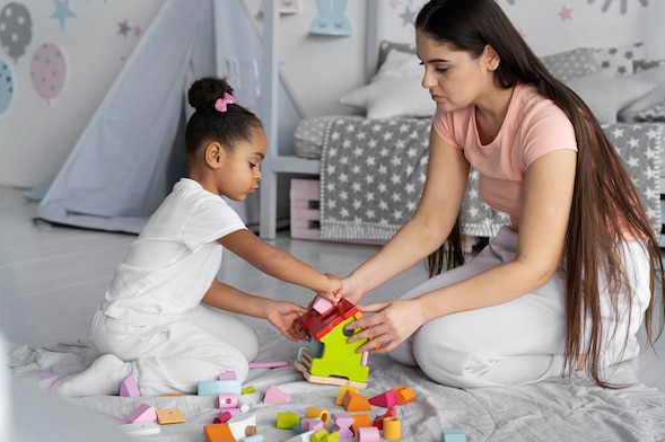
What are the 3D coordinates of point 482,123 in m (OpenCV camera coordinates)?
(0.29, -0.19, 1.77)

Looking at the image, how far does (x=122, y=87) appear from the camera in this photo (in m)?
3.88

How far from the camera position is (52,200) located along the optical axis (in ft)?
12.4

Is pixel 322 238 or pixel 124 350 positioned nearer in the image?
pixel 124 350

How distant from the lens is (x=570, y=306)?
64.3 inches

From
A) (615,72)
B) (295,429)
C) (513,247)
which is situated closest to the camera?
(295,429)

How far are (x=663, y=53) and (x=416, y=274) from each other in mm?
1451

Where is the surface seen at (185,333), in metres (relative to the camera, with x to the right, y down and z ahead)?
(-0.27, 0.21, 1.67)

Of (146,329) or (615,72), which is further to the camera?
(615,72)

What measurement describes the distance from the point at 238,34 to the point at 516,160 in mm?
2345

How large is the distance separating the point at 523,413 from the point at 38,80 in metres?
4.02

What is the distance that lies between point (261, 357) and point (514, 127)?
2.28ft

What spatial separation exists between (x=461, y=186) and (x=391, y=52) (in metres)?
2.09

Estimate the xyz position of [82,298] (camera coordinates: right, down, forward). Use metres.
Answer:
(-0.66, 0.20, 2.39)

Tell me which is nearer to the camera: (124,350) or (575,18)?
(124,350)

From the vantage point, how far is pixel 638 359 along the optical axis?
1.88 metres

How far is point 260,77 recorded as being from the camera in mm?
3802

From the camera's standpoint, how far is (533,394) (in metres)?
1.64

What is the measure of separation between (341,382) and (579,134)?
616mm

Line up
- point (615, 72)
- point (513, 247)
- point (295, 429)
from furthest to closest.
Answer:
point (615, 72)
point (513, 247)
point (295, 429)

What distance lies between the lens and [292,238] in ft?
11.4

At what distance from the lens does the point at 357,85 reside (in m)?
4.04

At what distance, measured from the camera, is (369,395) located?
1.64m
